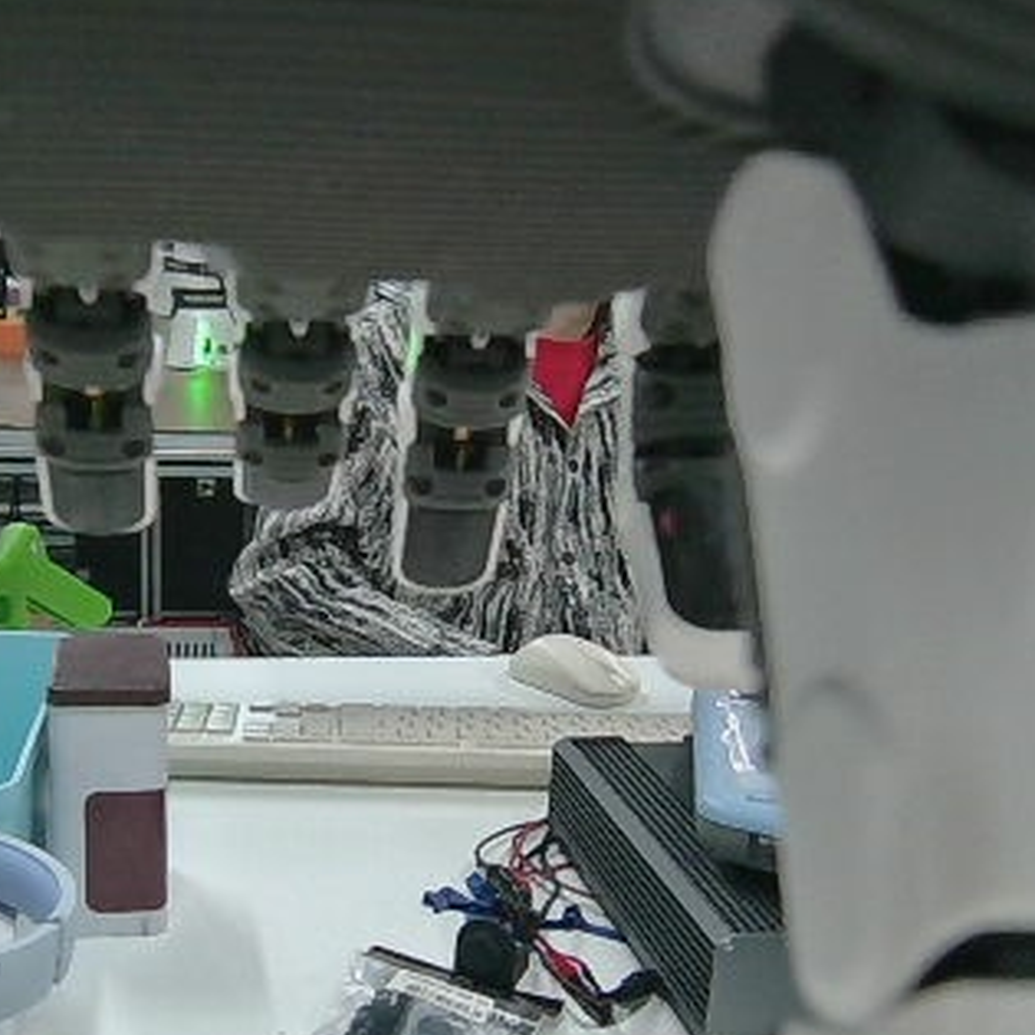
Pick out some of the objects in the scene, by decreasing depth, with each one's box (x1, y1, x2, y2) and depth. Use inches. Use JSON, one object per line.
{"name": "white computer mouse", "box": [509, 634, 641, 706], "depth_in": 45.1}
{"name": "white keyboard", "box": [168, 700, 690, 789], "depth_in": 38.0}

